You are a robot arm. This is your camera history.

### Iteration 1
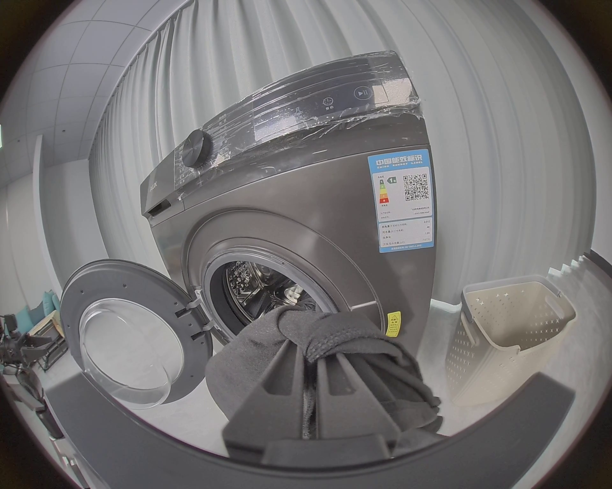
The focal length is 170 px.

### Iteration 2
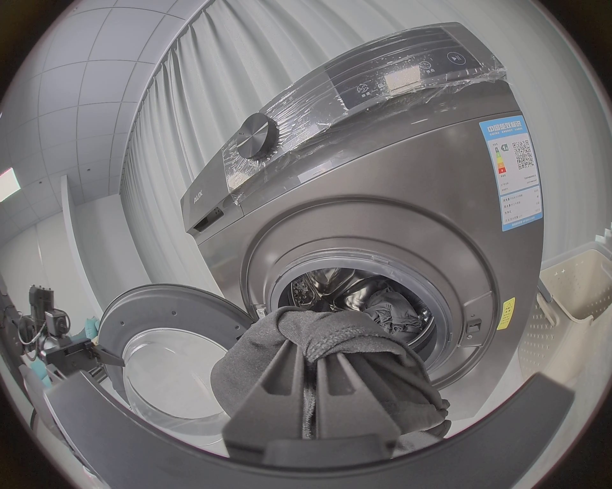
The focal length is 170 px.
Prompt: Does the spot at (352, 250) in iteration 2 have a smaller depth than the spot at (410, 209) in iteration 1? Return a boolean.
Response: False

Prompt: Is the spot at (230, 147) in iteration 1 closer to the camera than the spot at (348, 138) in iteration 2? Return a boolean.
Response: False

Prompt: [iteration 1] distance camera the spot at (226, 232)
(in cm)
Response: Approximately 26.7 centimeters.

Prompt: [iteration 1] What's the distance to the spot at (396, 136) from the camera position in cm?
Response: Approximately 14.2 centimeters.

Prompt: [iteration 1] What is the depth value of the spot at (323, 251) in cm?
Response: Approximately 22.2 centimeters.

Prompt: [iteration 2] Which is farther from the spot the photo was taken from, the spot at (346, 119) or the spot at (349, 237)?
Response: The spot at (349, 237).

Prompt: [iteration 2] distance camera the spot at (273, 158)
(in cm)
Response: Approximately 18.5 centimeters.

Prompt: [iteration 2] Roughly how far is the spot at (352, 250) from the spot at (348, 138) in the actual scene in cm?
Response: Approximately 12.9 centimeters.

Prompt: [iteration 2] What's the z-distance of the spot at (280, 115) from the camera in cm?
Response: Approximately 16.9 centimeters.

